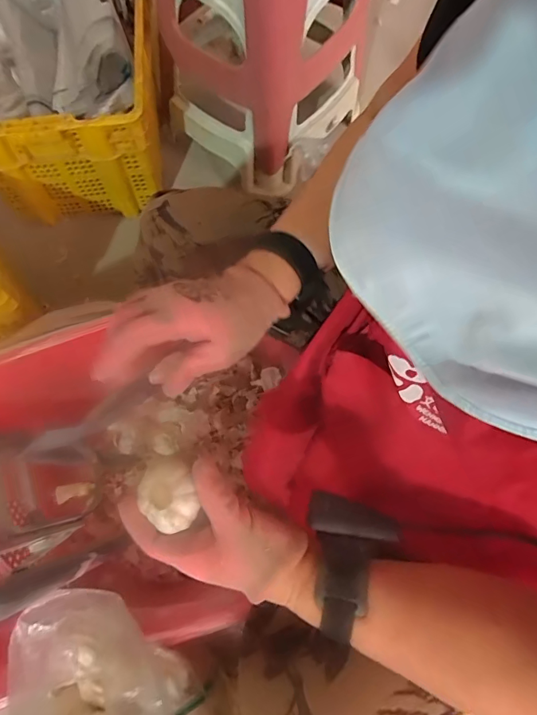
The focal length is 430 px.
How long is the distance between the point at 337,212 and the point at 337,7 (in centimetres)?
79.4

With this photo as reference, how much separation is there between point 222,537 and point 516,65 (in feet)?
1.017

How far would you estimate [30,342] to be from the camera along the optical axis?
0.573 m

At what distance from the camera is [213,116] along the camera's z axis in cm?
84.4

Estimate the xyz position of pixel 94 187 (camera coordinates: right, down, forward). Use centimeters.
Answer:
(-35.4, -34.3, 83.0)

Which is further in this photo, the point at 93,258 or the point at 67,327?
the point at 93,258

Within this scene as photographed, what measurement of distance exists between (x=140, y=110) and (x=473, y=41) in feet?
2.113

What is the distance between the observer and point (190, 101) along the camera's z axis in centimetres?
84.0

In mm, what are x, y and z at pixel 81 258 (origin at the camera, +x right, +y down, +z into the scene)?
(-416, -217, 906)

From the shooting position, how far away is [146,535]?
33.2cm

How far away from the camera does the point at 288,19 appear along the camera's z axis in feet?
2.180

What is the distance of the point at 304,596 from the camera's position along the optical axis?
1.033ft

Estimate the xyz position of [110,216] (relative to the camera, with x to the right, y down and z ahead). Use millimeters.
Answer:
(-350, -310, 908)

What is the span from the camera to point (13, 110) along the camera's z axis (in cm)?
68.7

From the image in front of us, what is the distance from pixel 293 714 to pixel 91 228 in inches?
35.05

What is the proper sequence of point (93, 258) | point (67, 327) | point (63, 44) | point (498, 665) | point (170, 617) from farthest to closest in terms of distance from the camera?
1. point (93, 258)
2. point (63, 44)
3. point (67, 327)
4. point (170, 617)
5. point (498, 665)

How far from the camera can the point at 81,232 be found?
89.5cm

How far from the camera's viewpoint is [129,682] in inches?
17.26

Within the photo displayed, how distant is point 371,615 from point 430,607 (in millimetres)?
38

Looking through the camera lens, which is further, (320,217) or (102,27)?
(102,27)

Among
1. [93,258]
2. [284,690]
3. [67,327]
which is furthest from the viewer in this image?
[93,258]

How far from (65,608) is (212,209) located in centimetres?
40.0

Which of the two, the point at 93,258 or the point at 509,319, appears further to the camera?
the point at 93,258
